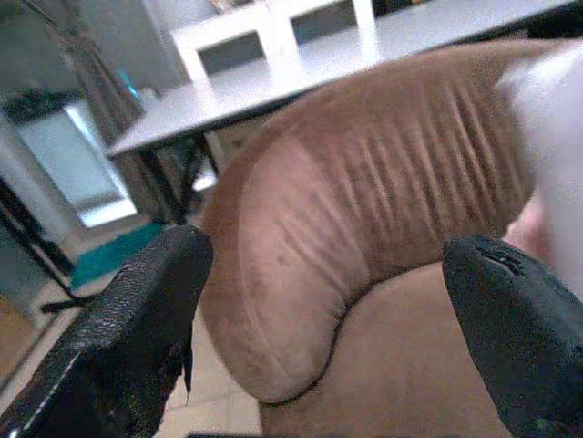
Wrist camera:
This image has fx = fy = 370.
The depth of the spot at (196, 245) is 9 centimetres.
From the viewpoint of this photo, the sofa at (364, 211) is 69 centimetres away.
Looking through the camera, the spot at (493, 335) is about 8 centimetres away.
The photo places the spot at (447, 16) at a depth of 100 centimetres.
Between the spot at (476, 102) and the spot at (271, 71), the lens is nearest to the spot at (476, 102).
